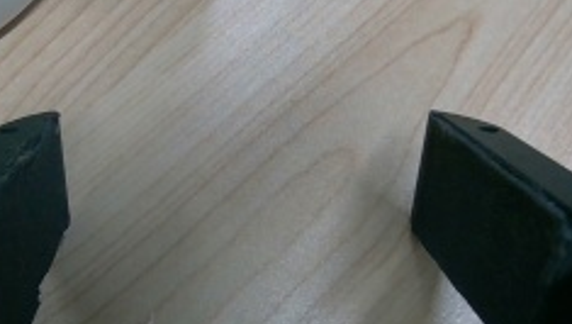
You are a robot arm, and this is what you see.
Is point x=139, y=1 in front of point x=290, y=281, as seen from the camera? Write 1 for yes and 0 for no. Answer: 0
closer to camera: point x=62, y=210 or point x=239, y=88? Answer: Point x=62, y=210.
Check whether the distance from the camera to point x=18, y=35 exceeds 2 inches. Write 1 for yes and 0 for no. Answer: 1
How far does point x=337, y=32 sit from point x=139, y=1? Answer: 1.9 inches.
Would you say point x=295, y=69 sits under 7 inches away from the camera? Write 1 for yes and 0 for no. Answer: 1
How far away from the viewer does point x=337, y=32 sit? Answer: 5.1 inches.
